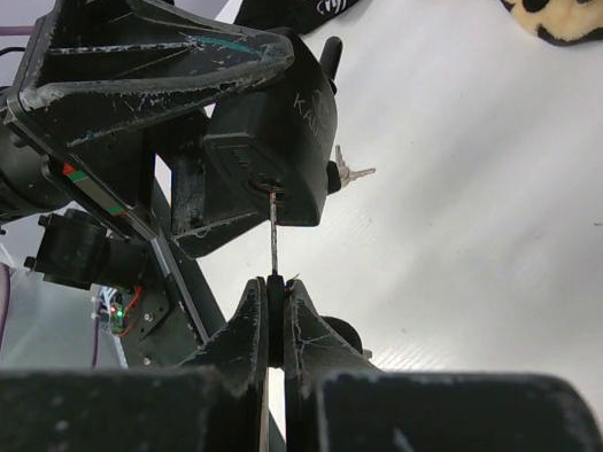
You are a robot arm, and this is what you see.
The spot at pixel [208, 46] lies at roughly 14.4 cm from the camera.
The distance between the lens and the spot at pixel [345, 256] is 42.4 cm.
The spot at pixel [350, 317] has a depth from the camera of 40.1 cm.
